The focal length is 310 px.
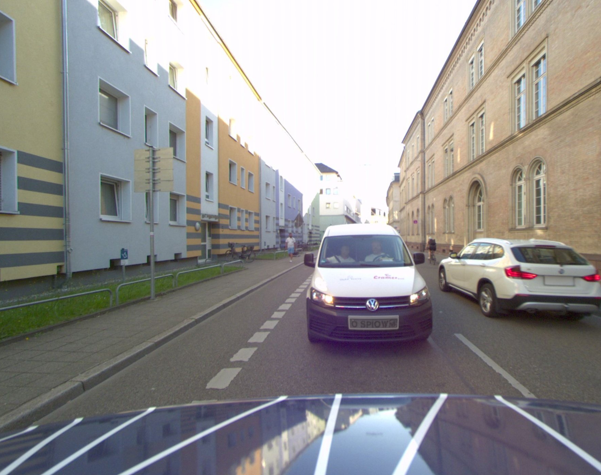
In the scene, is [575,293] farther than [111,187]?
No

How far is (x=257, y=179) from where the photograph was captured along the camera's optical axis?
79.3ft

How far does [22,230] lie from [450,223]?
22488 millimetres

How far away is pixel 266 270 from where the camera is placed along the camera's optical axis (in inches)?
591

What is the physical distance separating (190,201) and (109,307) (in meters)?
8.06

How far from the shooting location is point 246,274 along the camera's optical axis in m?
13.5

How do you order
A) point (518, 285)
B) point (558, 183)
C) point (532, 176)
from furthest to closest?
point (532, 176) > point (558, 183) > point (518, 285)

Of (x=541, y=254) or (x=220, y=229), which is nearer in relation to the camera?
(x=541, y=254)

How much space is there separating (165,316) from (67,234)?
13.3 feet

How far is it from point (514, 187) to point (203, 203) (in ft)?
47.8

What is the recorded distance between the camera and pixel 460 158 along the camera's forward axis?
1955 cm

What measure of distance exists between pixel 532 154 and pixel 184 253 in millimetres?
14918

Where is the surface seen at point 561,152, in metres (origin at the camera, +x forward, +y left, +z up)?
(9.53, -8.91, 2.89)

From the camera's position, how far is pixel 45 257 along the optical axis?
26.9 feet

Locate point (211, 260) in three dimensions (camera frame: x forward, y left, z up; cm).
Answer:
(1767, 464, -123)

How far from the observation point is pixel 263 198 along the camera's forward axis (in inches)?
998

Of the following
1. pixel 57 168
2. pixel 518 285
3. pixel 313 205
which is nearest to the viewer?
pixel 518 285

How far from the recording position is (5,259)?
7.35 m

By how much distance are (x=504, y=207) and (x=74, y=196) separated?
1612cm

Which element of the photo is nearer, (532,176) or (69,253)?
(69,253)

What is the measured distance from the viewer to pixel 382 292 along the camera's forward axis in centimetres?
401

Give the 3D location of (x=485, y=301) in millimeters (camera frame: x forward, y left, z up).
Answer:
(5510, -3541, -1227)

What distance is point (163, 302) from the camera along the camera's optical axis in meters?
8.02
